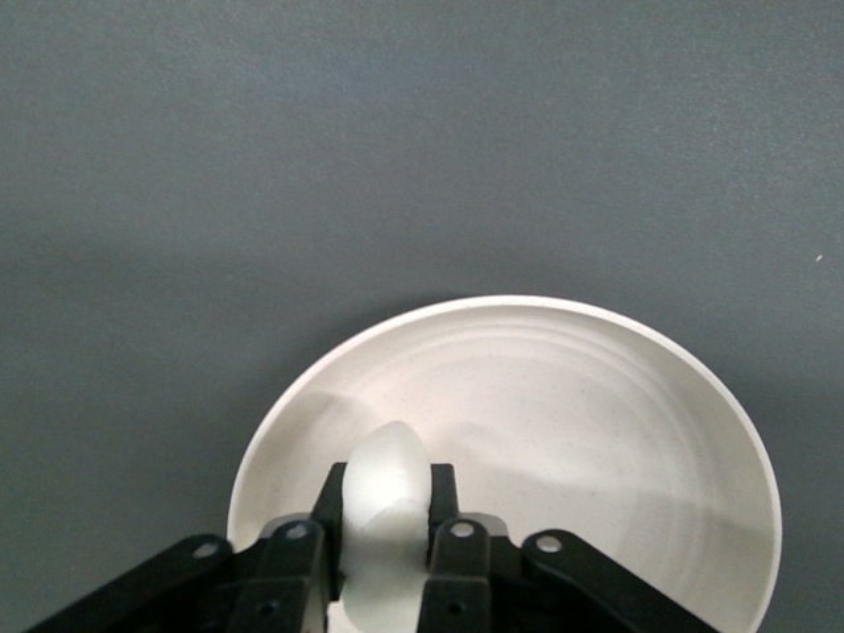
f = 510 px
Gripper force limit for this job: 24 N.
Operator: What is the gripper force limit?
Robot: The gripper force limit is 24 N.
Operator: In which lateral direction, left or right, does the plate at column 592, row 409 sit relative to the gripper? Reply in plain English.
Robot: For alignment with the plate at column 592, row 409, the direction of travel is right.
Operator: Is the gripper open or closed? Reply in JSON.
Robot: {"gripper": "closed on an object"}
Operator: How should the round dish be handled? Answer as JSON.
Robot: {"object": "round dish", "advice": "grip it gently by the rim and keep it level"}
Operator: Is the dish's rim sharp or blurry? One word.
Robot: Sharp
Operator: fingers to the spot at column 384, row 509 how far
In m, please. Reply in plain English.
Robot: The spot at column 384, row 509 lies roughly 0.043 metres from the fingertips.
